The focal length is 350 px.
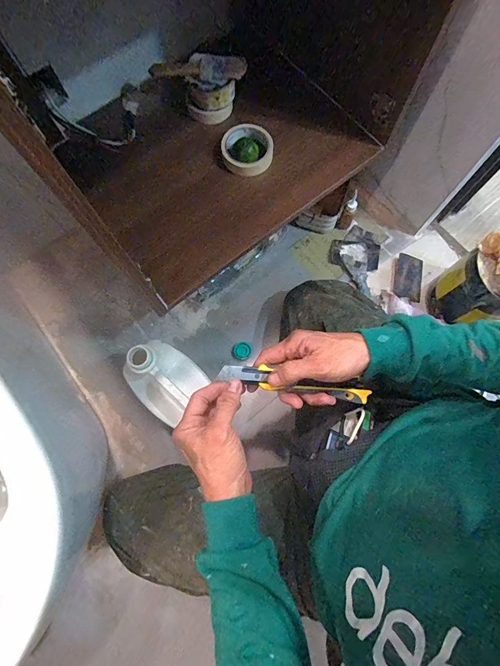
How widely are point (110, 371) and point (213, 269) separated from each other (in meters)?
0.34

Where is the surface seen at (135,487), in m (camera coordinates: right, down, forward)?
(-0.190, 0.254, 0.572)

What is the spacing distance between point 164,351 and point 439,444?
1.456ft

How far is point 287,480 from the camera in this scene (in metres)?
0.52

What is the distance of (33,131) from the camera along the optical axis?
0.67 m

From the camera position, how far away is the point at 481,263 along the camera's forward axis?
664 mm

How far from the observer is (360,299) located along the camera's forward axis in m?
0.70

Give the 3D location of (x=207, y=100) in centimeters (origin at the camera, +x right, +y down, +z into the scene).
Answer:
(-7.8, -42.7, 63.9)

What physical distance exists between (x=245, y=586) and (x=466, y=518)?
0.660 ft

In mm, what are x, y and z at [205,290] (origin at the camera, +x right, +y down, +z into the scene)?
(-108, -102, 837)

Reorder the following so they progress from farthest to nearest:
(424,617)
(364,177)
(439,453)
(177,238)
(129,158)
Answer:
1. (364,177)
2. (177,238)
3. (129,158)
4. (439,453)
5. (424,617)

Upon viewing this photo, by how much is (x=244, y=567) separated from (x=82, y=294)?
74.5cm

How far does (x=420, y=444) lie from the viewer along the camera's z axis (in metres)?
0.40

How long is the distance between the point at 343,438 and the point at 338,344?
15.4cm

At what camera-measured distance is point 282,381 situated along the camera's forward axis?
1.241 ft

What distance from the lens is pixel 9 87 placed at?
0.62 m

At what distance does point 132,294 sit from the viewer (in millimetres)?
838

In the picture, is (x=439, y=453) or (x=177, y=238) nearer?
(x=439, y=453)

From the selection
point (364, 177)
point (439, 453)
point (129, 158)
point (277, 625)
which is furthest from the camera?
point (364, 177)

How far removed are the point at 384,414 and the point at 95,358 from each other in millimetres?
653

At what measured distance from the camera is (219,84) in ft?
2.08

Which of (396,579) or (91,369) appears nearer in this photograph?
(396,579)

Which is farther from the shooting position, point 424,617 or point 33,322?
point 33,322
